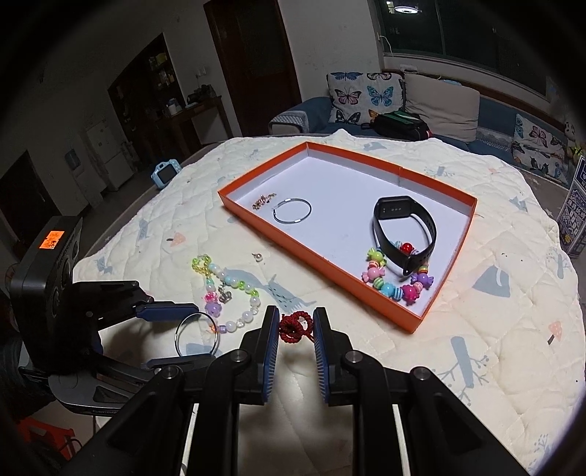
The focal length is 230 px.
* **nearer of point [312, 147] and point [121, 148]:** Point [312, 147].
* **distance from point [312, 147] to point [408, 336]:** 0.34 m.
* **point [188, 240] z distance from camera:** 0.29 m.
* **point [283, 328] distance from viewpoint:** 0.12 m.
